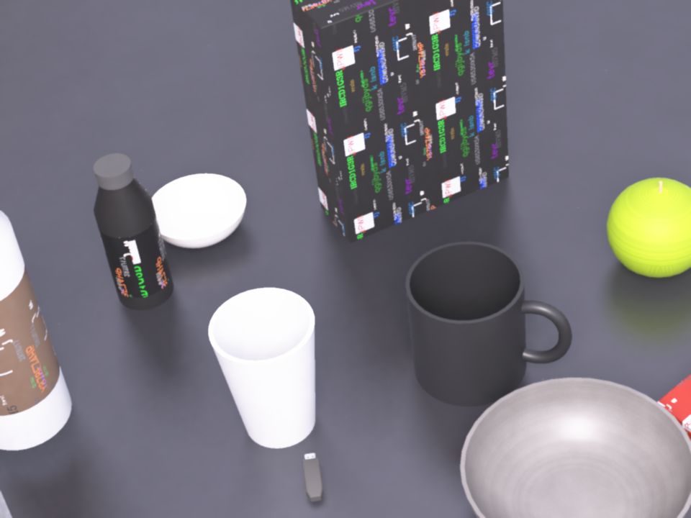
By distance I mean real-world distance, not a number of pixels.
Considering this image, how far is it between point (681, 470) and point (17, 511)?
0.484m

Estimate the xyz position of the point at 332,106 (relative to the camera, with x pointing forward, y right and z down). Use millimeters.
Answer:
(1165, -11, -122)

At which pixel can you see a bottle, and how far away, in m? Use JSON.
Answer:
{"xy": [131, 235], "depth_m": 1.174}

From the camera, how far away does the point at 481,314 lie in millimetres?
1164

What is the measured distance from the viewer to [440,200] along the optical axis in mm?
1284

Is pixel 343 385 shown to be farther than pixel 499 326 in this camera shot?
Yes

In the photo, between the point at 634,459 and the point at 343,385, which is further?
the point at 343,385

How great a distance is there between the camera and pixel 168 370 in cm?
117.5

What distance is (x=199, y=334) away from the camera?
1.202 metres

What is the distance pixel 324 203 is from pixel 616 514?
0.409 meters

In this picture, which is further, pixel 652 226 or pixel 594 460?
pixel 652 226

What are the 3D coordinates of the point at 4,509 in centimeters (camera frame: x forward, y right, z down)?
(68.2, -15.9, 11.7)

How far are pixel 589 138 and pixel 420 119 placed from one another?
0.660 feet

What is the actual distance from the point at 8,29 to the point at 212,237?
46.9 cm

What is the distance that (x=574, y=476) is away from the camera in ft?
3.444

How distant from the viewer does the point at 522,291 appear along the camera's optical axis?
3.520ft

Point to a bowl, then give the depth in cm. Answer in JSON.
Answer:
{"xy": [199, 209], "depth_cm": 131.3}

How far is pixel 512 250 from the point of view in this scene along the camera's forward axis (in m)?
1.238

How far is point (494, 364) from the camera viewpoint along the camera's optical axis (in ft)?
3.568
